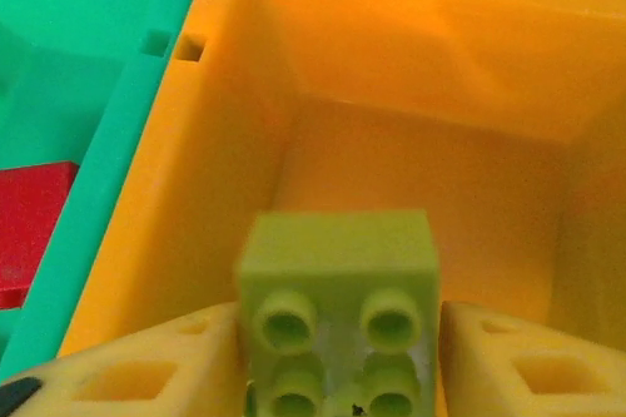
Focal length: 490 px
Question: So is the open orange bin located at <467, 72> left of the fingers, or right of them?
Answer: Right, judging by the image.

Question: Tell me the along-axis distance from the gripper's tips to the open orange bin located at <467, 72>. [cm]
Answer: About 7 centimeters.

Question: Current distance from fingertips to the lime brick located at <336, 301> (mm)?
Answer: 18 millimeters, roughly.

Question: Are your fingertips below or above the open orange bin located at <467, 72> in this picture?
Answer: In the picture, the fingertips are below the open orange bin located at <467, 72>.

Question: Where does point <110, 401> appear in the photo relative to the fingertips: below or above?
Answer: Point <110, 401> appears below the fingertips in the photo.

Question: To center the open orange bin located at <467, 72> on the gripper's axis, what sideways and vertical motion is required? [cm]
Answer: Move the gripper 4 centimeters to the right and 3 centimeters up.

